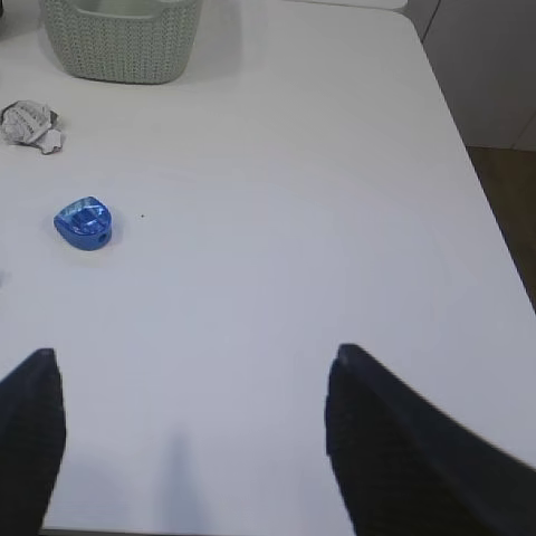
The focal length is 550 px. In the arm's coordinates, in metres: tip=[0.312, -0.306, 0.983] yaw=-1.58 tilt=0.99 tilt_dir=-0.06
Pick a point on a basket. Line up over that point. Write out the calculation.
Basket: pixel (133, 41)
Going straight down, the gripper lands at: (155, 503)
Offset right in the image: about -0.029 m
Offset up in the image: about 0.375 m
Image right, in the arm's axes = (cos(yaw), sin(yaw)) = (cos(-1.58), sin(-1.58)) = (-0.009, -1.000)
Image up, in the arm's axes = (-sin(yaw), cos(yaw)) = (1.000, -0.009)
Move = offset right * image right + offset up * image up = -0.029 * (-0.009, -1.000) + 0.375 * (1.000, -0.009) = (0.375, 0.026) m
Goal = tip + move = (0.312, -0.306) + (0.375, 0.026) = (0.687, -0.280) m
Length of the move = sqrt(0.375^2 + 0.026^2) = 0.376 m
Lined up before the move (within 0.02 m)? 0.376 >= 0.02, so no
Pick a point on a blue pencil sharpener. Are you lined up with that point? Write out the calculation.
Blue pencil sharpener: pixel (83, 222)
Going straight down, the gripper lands at: (155, 503)
Offset right in the image: about -0.058 m
Offset up in the image: about 0.189 m
Image right, in the arm's axes = (cos(yaw), sin(yaw)) = (cos(-1.58), sin(-1.58)) = (-0.009, -1.000)
Image up, in the arm's axes = (-sin(yaw), cos(yaw)) = (1.000, -0.009)
Move = offset right * image right + offset up * image up = -0.058 * (-0.009, -1.000) + 0.189 * (1.000, -0.009) = (0.190, 0.056) m
Goal = tip + move = (0.312, -0.306) + (0.190, 0.056) = (0.502, -0.250) m
Length of the move = sqrt(0.190^2 + 0.056^2) = 0.198 m
Lined up (within 0.02 m)? 0.198 >= 0.02, so no
